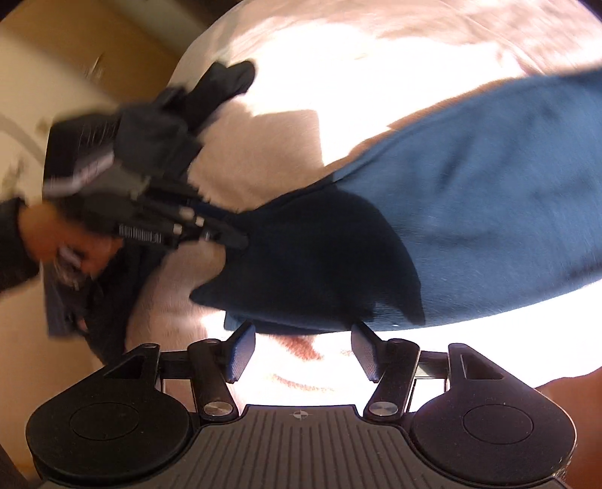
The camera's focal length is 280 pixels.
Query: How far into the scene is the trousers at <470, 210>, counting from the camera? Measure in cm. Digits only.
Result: 13.4
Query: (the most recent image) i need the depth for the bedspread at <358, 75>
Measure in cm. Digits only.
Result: 22.2
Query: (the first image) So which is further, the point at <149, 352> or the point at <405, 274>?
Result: point at <405, 274>
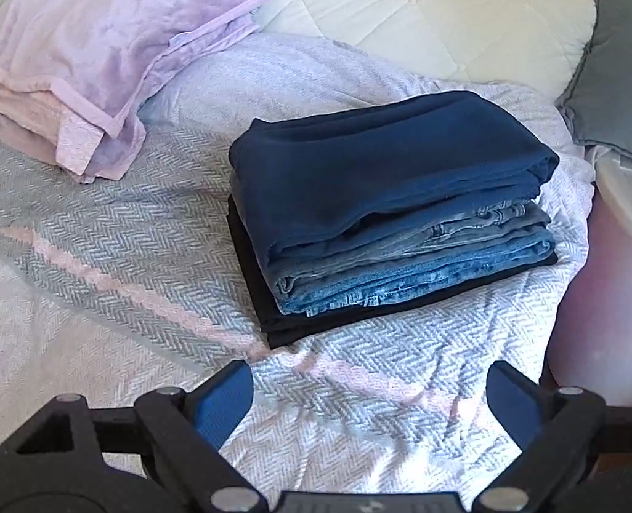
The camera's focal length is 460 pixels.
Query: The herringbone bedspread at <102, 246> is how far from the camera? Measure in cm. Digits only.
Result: 53.9
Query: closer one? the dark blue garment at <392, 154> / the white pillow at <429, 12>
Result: dark blue garment
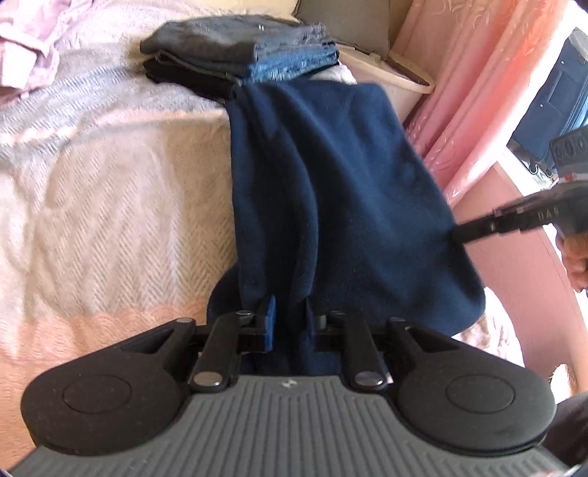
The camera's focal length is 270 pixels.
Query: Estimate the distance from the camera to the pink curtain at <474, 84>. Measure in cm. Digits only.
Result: 60.5
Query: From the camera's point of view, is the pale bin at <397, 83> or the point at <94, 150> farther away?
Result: pale bin at <397, 83>
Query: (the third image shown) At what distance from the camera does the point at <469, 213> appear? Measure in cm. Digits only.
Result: 82.1
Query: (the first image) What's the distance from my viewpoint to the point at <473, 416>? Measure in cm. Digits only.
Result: 4.7
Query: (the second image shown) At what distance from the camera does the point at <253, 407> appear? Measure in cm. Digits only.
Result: 38.4
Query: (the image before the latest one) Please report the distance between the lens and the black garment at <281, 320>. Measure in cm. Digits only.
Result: 43.5
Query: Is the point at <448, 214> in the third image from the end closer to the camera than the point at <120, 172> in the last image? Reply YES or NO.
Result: YES.
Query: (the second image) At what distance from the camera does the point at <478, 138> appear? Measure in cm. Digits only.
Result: 42.4
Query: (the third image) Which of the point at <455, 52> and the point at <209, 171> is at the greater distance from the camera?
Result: point at <455, 52>
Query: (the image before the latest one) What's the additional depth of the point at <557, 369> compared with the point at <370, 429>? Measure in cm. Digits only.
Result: 50.9
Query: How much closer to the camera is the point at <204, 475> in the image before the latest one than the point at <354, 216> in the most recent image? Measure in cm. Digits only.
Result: 11.4
